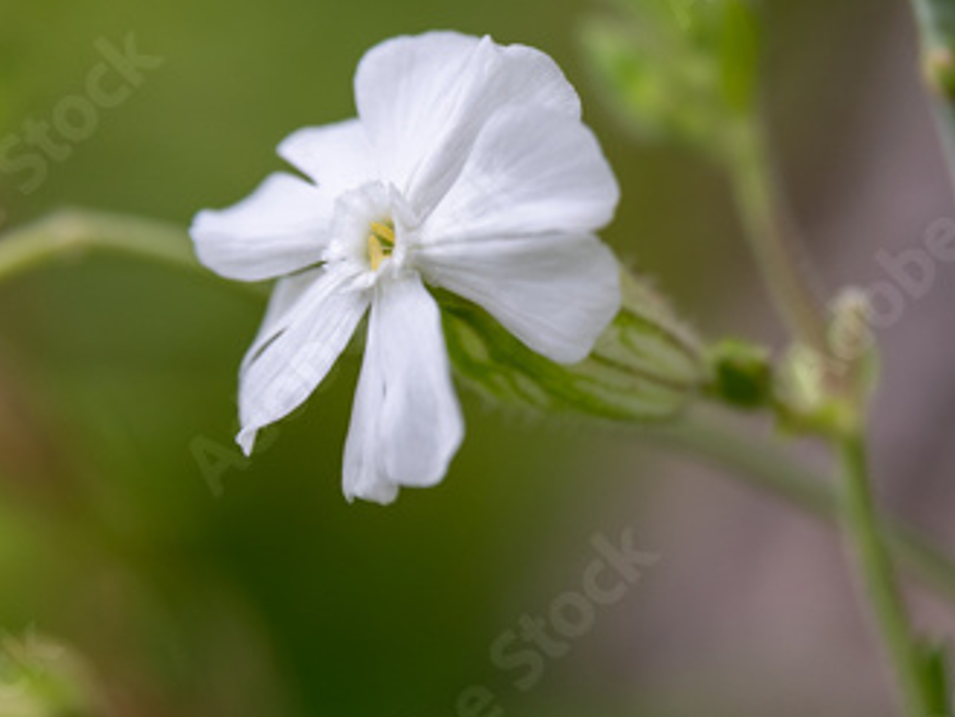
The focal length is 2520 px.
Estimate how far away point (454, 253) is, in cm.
14.0
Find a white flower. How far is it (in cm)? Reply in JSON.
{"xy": [407, 230], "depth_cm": 14.1}
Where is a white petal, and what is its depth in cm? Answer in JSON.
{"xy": [402, 399], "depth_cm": 13.5}
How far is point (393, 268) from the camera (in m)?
0.140
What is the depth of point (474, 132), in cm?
14.0
